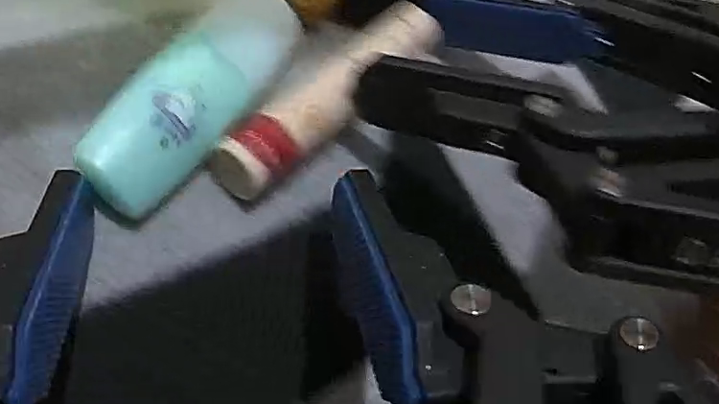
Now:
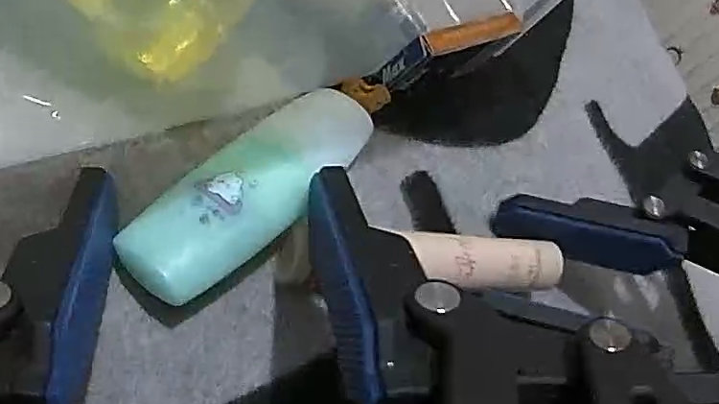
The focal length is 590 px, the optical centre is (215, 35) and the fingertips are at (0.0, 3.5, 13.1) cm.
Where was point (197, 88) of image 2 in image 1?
out of view
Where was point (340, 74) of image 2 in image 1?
out of view
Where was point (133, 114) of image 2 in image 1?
[113, 7]
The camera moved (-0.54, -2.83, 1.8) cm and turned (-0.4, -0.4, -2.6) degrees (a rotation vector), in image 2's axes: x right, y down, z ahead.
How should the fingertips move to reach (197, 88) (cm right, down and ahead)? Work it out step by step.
In image 1: out of view, so can't triangulate
Depth by eye ≈ 12.3 cm
Right of the camera = (x − centre x) × depth / focal length = (197 − 215) × 12.3 / 590 = -0.4 cm
Down from the camera = (y − centre y) × depth / focal length = (88 − 35) × 12.3 / 590 = 1.1 cm
Offset = (right, down, depth) − fingertips = (-0.4, 1.1, 12.3) − (0.0, 3.5, 13.1) = (-0.4, -2.4, -0.8) cm
Would closing now pinch that exact spot? no
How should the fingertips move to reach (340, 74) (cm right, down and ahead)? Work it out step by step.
In image 1: out of view, so can't triangulate
Depth by eye ≈ 15.4 cm
Right of the camera = (x − centre x) × depth / focal length = (340 − 215) × 15.4 / 590 = 3.3 cm
Down from the camera = (y − centre y) × depth / focal length = (74 − 35) × 15.4 / 590 = 1.0 cm
Offset = (right, down, depth) − fingertips = (3.3, 1.0, 15.4) − (0.0, 3.5, 13.1) = (3.3, -2.5, 2.3) cm
Would closing now pinch that exact spot? no
